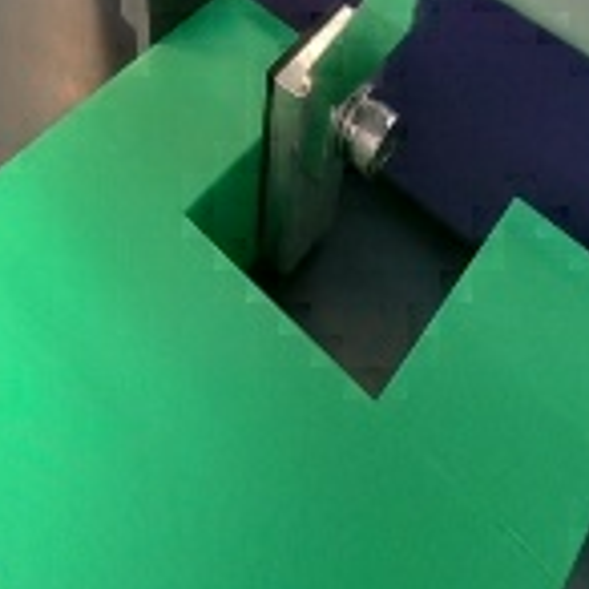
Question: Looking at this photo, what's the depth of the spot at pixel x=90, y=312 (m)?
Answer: Maybe 0.099 m.

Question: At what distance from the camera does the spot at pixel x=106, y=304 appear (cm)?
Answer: Looks like 10.0 cm.

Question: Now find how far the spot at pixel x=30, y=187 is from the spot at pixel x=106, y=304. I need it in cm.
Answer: It's about 2.5 cm.

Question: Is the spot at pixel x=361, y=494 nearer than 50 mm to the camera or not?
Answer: No

